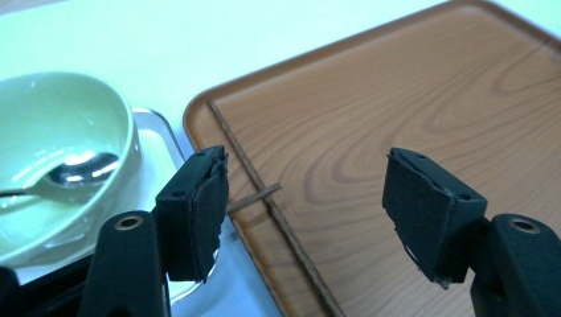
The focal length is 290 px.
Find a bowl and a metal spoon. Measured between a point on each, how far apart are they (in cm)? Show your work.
Bowl: pixel (66, 115), depth: about 19.2 cm
Metal spoon: pixel (70, 184), depth: about 18.0 cm
Gap across the image: about 4.7 cm
Depth gap = 19.2 - 18.0 = 1.2 cm
Total distance = sqrt(gap across the image^2 + depth gap^2) = sqrt(4.7^2 + 1.2^2) = 4.9 cm
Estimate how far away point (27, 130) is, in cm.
18.7
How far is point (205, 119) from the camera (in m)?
0.235
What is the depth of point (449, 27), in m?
0.319
